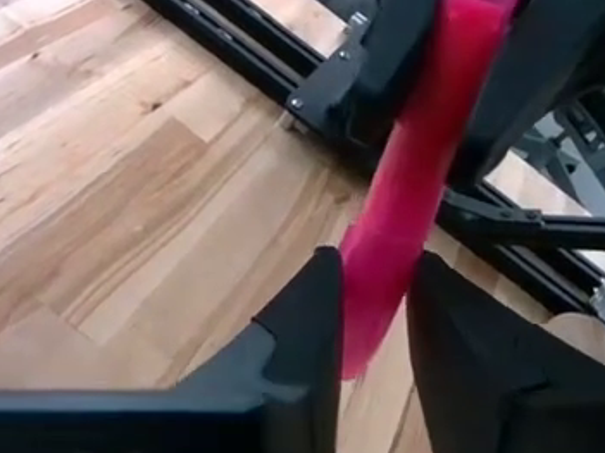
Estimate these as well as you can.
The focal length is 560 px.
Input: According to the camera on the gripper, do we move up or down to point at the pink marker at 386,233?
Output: To be aimed dead at the pink marker at 386,233, I should move in my camera view up.
